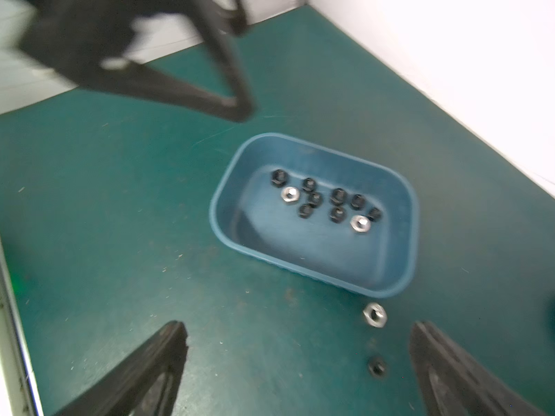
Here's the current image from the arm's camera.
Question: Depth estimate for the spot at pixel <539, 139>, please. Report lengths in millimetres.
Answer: 368 mm.

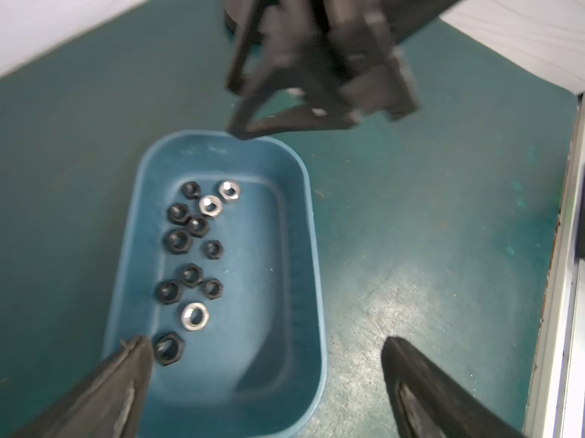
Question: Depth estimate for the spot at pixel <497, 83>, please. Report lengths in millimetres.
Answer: 503 mm.

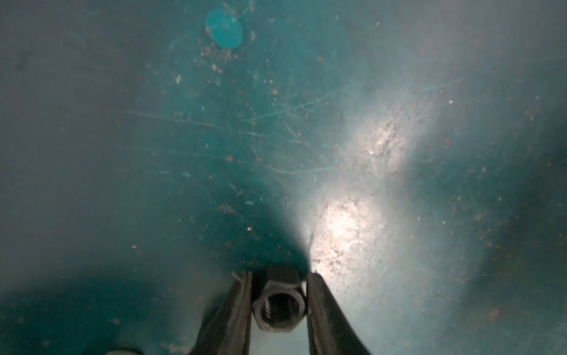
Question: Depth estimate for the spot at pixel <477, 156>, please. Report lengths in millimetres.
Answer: 95 mm.

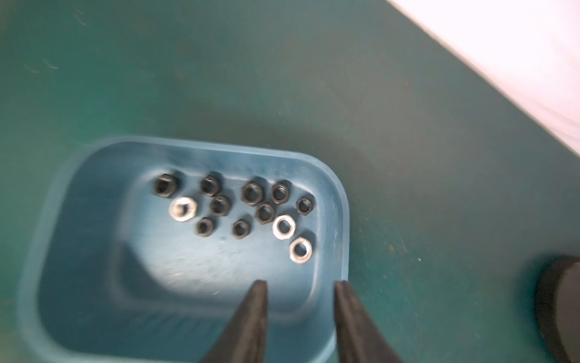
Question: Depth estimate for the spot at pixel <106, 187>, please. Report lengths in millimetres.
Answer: 210 mm.

